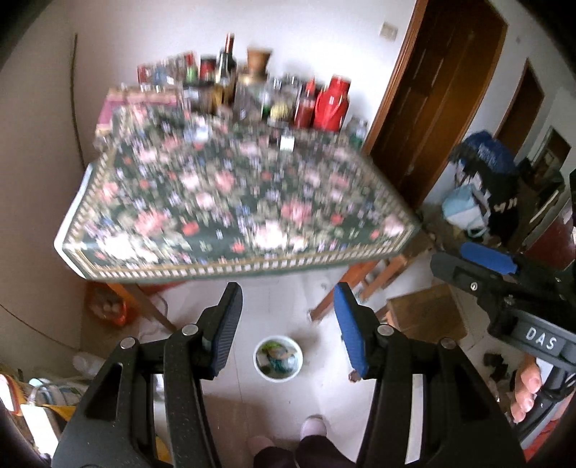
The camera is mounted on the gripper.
Give me the range from the camera to the floor at pixel 274,299. A rough figure will do. Don't use digits.
one hundred four centimetres
Give the 3D distance separating the floor at pixel 274,299 and the dark wooden door at pixel 436,90. A rough figure will do. Don't use digits.
one hundred ninety-two centimetres
The trash bin at pixel 277,363 and the surface at 117,161: distance? A rough figure will do. Don't use digits.
eighty-five centimetres
